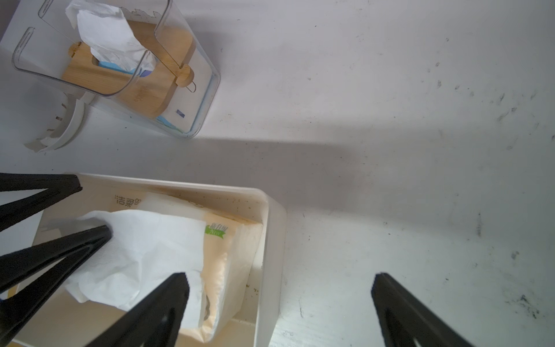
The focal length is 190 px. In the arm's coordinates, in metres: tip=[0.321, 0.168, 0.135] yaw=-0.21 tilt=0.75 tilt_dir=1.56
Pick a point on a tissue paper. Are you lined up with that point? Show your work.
Tissue paper: pixel (99, 20)
Going straight down, the gripper lands at: (300, 252)
Offset right in the picture ≈ -0.180 m
Offset up in the picture ≈ 0.202 m
Picture right, in the arm's axes = (cos(yaw), sin(yaw)) = (cos(-0.21), sin(-0.21)) = (0.978, -0.208)
Picture up, in the arm's axes = (-sin(yaw), cos(yaw)) = (0.208, 0.978)
Move = offset right * picture right + offset up * picture up = -0.180 * (0.978, -0.208) + 0.202 * (0.208, 0.978) = (-0.134, 0.235) m
Goal = tip + move = (0.321, 0.168) + (-0.134, 0.235) = (0.187, 0.403) m
Distance to move = sqrt((-0.134)^2 + 0.235^2) = 0.271 m
Lined up (within 0.02 m)? 0.271 >= 0.02, so no
